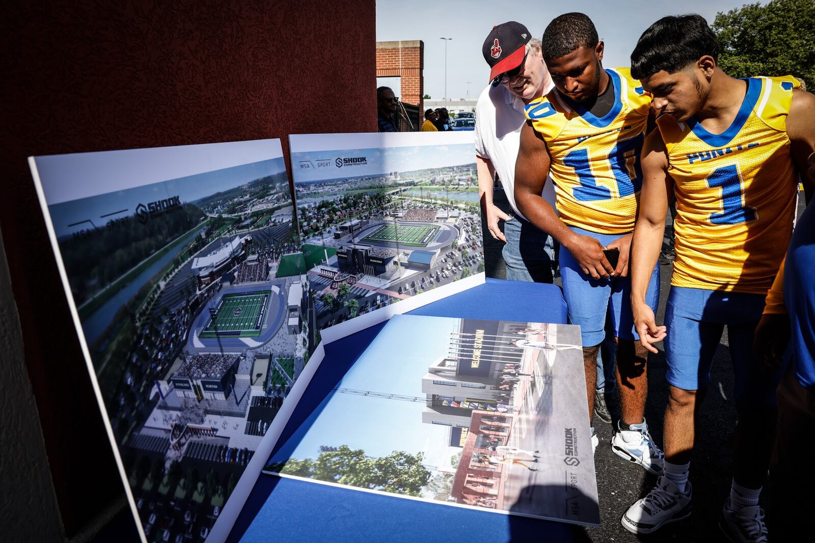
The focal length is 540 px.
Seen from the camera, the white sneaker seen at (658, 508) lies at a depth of 1.80 m.
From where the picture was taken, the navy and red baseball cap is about 2.06 m away.
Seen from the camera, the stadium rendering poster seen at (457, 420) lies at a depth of 1.23 m.
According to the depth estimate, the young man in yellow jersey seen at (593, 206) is 1.86 m from the camera.
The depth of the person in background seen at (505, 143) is 2.34 m.
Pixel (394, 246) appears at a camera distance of 1.79 m.
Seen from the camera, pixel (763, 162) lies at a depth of 1.48 m.
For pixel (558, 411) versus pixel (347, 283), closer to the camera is pixel (558, 411).
